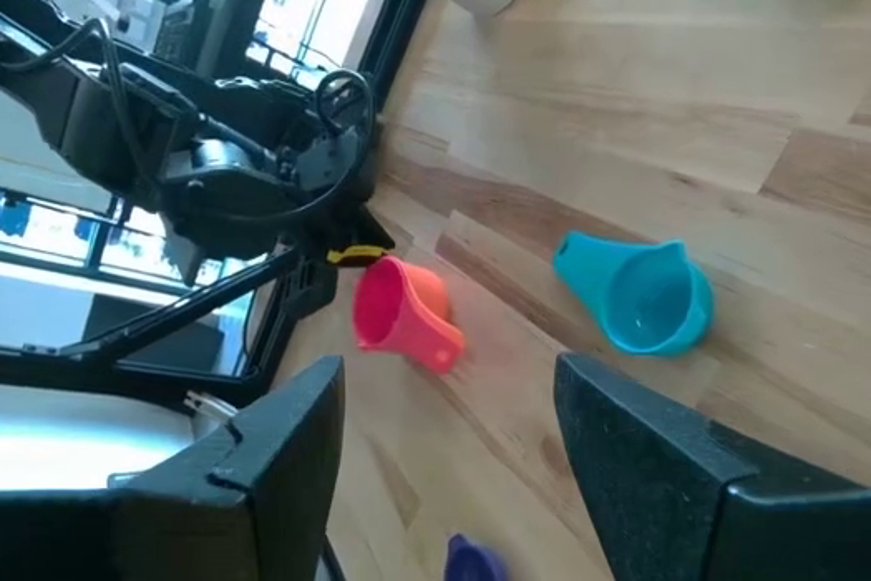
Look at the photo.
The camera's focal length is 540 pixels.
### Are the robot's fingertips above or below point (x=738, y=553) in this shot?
In the shot, the robot's fingertips are above point (x=738, y=553).

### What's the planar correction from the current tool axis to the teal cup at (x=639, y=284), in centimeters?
Shift 12.5 centimeters to the right and 5.4 centimeters down.

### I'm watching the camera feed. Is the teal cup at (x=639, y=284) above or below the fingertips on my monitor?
The teal cup at (x=639, y=284) appears above the fingertips in the photo.

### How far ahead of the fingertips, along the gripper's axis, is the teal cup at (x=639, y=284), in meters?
About 0.196 meters along the axis.

